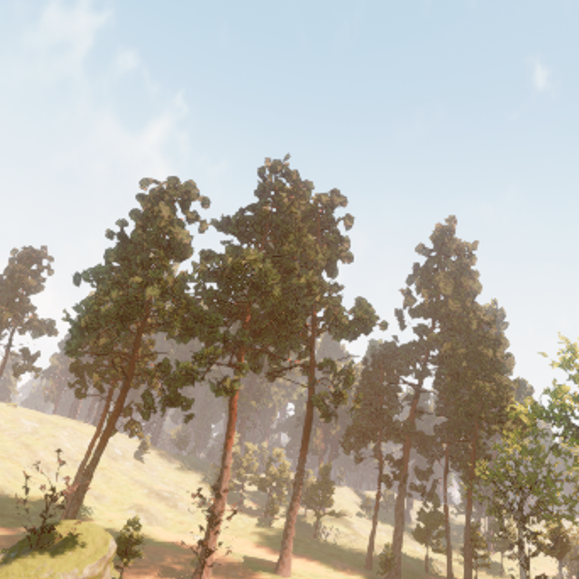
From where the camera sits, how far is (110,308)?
128 feet

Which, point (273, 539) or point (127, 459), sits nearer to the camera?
point (273, 539)

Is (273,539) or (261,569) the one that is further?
(273,539)

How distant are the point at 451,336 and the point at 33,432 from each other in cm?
5774

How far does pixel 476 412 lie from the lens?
183 ft

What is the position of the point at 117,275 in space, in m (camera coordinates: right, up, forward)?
(-12.44, 1.14, 41.96)

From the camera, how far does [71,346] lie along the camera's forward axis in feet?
141

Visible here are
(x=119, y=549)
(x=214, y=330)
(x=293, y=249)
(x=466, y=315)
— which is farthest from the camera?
(x=466, y=315)

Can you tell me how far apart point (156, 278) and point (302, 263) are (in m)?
15.9

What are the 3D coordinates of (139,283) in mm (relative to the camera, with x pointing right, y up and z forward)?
(-10610, 497, 40979)

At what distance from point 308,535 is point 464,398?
25.5 meters

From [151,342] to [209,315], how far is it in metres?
16.2

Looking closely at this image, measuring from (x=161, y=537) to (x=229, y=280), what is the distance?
28.0m

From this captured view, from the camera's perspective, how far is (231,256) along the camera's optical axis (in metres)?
42.7

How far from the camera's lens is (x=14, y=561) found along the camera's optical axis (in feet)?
91.8

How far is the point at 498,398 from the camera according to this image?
189 ft

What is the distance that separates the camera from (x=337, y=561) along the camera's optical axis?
59.4 meters

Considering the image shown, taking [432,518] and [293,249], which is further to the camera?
[432,518]

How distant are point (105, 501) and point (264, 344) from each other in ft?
92.0

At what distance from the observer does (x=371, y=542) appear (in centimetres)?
5979

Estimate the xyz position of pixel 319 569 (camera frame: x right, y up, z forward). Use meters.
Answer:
(3.07, -25.84, 51.20)

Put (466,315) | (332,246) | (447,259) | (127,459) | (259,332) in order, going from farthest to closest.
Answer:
1. (127,459)
2. (447,259)
3. (466,315)
4. (332,246)
5. (259,332)

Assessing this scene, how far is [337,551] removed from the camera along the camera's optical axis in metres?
64.2
